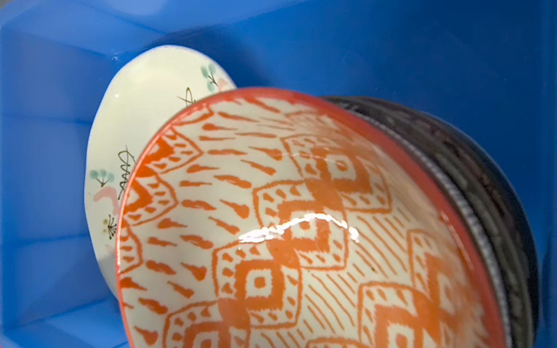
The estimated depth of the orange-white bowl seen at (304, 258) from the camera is 15 cm.
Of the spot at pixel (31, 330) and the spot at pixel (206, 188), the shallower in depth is the spot at pixel (206, 188).
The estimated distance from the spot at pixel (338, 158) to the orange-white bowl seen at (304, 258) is 4 cm.
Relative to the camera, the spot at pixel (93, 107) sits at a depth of 34 cm.
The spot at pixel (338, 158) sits 13 cm from the camera.
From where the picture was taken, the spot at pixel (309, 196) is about 14 cm away.
